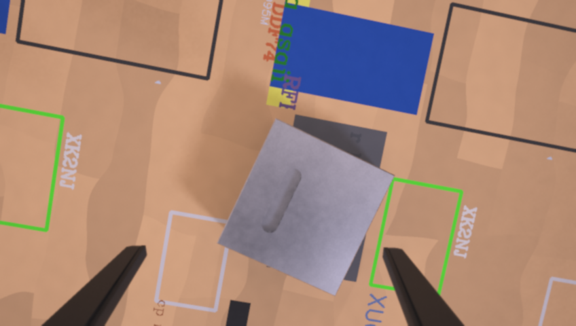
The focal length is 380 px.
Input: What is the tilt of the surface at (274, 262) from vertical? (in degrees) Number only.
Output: 90
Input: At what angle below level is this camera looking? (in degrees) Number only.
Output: 85
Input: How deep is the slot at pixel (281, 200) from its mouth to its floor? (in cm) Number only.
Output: 0.3
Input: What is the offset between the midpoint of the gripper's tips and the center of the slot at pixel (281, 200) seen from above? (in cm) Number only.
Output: 1.0
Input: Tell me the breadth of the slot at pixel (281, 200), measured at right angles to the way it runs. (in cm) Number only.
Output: 0.8
